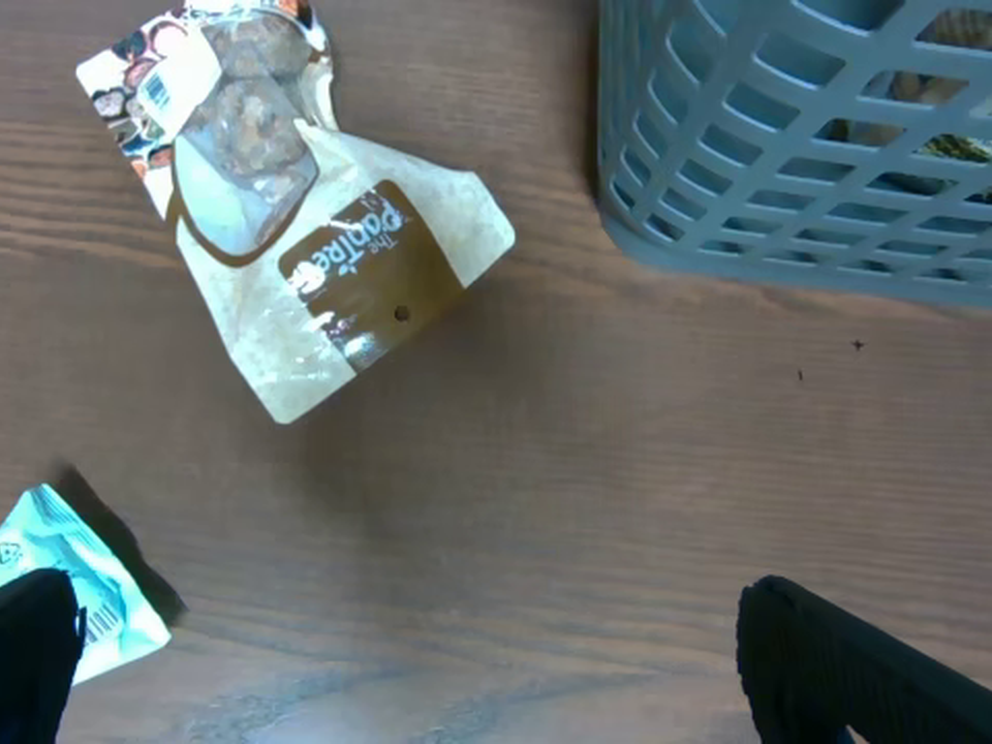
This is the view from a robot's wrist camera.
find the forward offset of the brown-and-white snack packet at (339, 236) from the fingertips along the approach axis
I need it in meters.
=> Around 0.237 meters to go.
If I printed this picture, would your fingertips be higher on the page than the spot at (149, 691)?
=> Yes.
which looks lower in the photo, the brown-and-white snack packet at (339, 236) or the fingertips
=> In the photo, the fingertips appear lower than the brown-and-white snack packet at (339, 236).
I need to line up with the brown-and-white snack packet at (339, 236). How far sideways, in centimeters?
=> 3.3 centimeters left, more or less.
